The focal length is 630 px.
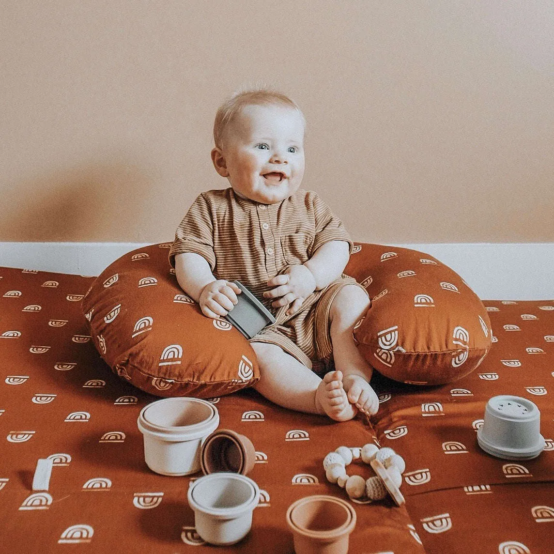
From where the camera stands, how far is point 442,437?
3.34ft

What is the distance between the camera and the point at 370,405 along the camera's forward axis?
1107 mm

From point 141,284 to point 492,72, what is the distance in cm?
119

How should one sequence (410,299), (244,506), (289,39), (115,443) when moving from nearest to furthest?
1. (244,506)
2. (115,443)
3. (410,299)
4. (289,39)

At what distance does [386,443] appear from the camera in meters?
1.04

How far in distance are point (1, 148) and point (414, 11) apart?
122 centimetres

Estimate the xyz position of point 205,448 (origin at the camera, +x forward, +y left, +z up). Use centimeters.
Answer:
(90, 10, -24)

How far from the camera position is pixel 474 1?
5.71ft

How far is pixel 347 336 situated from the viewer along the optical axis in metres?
1.25

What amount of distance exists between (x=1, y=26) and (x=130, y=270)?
0.87 meters

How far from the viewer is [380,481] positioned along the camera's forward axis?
86 cm

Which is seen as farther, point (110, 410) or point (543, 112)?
point (543, 112)

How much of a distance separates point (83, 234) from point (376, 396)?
1.12 m

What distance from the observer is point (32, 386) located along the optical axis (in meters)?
1.20

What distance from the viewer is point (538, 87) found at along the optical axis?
180 centimetres

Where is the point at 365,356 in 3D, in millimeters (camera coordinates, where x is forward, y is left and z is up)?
(1188, -167, -150)

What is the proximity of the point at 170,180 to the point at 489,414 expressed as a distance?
3.87ft

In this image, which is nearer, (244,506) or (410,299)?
(244,506)

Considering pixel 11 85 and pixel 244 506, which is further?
pixel 11 85

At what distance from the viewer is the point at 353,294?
130 cm

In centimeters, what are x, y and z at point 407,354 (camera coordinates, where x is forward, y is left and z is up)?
(114, -24, -14)

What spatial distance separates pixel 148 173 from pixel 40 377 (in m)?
0.78

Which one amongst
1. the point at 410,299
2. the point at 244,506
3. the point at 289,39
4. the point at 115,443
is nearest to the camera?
the point at 244,506
